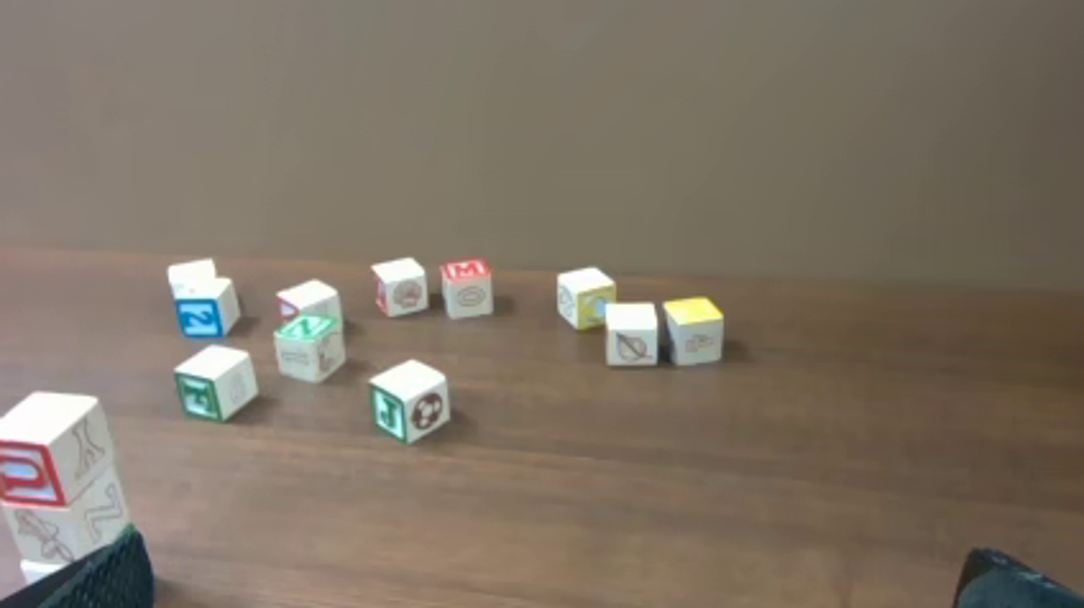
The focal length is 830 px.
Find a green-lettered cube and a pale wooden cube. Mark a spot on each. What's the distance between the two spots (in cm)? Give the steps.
Green-lettered cube: at (308, 338), depth: about 49.4 cm
Pale wooden cube: at (410, 387), depth: about 44.3 cm
Difference across the image: about 7.3 cm
Depth difference = 49.4 - 44.3 = 5.1 cm
Total distance = sqrt(difference across the image^2 + depth difference^2) = sqrt(7.3^2 + 5.1^2) = 8.9 cm
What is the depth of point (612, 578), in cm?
35.2
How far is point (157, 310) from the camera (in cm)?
59.7
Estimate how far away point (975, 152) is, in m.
0.57
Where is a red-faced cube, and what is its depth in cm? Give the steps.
Pixel: (44, 443)
Edges: (31, 397), (66, 504)
Size in the image = sqrt((66 - 31)^2 + (504 - 397)^2) = 113 px
Real size: about 4.4 cm
Distance = focal length * real size / size in the image = 830 * 4.4 / 113 = 32.3 cm
